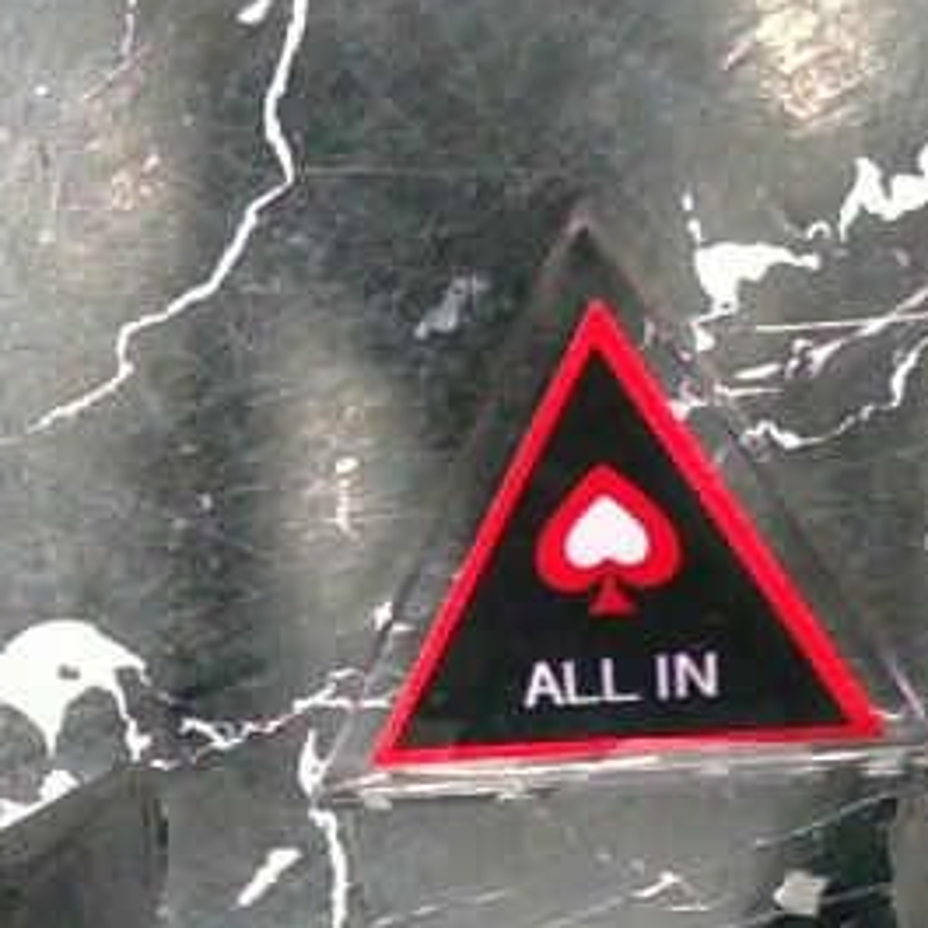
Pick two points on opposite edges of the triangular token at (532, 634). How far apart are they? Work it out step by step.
Physical size ≈ 5.9 cm
Edges: (330, 768), (762, 483)
Apparent size = √((762 - 330)² + (768 - 483)²) = 518 px
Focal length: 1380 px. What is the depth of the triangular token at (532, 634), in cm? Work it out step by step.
Distance from the camera = focal length × physical size / apparent size = 1380 × 5.9 / 518 = 15.7 cm
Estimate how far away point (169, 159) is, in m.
0.130
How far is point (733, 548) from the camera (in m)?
0.140
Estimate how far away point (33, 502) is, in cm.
14.7
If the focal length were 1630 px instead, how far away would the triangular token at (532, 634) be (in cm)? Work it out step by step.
Distance from the camera = focal length × physical size / apparent size = 1630 × 5.9 / 518 = 18.6 cm
